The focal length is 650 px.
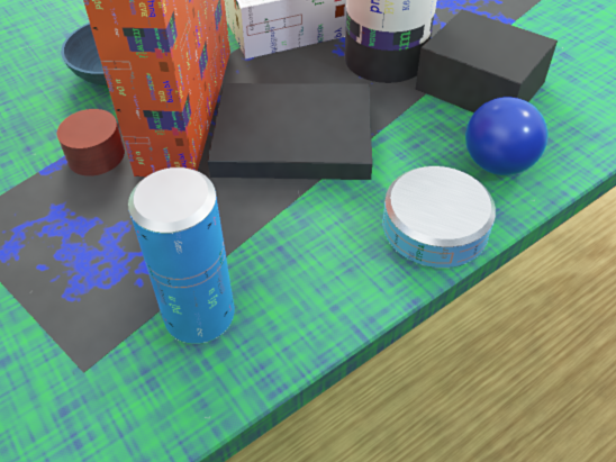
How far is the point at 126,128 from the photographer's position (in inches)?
21.33

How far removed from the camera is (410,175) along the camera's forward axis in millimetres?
536

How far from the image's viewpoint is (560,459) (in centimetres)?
126.7

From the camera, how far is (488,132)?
1.779ft

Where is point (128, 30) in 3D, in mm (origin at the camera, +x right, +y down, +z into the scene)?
(-132, -147, 466)

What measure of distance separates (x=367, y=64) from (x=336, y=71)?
38 mm

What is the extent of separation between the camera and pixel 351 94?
2.051 ft

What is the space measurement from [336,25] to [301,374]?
0.410m

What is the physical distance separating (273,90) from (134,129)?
0.153 meters

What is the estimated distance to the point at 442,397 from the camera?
1344mm

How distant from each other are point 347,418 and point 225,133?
86.9cm

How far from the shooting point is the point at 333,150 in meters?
0.576

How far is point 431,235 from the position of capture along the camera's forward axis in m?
0.496

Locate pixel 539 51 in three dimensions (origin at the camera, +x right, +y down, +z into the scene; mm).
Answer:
(216, -169, 616)

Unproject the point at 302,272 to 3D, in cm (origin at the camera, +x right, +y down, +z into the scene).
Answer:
(-0.4, 3.2, 51.8)

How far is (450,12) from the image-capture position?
0.752 m
